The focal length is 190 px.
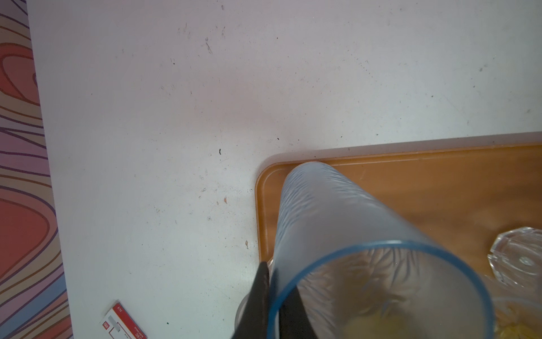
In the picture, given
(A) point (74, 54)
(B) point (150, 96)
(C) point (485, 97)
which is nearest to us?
(C) point (485, 97)

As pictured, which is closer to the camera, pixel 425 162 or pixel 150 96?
pixel 425 162

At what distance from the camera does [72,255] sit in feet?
1.030

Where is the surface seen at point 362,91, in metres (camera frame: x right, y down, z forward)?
(0.108, -0.085, 0.229)

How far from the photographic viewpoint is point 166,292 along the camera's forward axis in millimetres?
286

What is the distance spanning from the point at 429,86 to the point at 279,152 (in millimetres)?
185

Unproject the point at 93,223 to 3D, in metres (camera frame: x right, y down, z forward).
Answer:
(-0.289, 0.086, 0.304)

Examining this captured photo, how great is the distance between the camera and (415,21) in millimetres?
216

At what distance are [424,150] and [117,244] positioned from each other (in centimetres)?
44.6

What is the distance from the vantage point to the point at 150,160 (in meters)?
0.282

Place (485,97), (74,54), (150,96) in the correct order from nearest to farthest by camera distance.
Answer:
(485,97)
(150,96)
(74,54)

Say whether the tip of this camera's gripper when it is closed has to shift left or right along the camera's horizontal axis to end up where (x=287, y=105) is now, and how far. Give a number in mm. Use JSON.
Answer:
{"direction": "right", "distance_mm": 20}

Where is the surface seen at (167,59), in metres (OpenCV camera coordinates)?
(-0.151, -0.143, 0.271)

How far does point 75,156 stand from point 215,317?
32.3 cm

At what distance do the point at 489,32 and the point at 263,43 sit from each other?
25.0 cm

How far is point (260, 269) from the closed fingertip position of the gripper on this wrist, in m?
0.012

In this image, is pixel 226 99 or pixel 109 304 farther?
pixel 109 304

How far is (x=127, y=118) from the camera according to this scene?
0.286m

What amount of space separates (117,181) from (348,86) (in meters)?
0.357

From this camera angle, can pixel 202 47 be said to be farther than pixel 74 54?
No

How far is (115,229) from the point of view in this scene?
29.7cm

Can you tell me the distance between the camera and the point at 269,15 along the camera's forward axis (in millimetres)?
244

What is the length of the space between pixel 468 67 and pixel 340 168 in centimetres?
17.1

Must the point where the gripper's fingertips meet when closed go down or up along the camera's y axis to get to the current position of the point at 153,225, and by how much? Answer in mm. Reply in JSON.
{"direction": "down", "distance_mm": 32}

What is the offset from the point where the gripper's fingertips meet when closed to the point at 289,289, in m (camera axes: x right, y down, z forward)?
(0.007, -0.011, -0.027)

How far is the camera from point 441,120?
21.6 centimetres

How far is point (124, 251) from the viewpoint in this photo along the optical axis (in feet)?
0.971
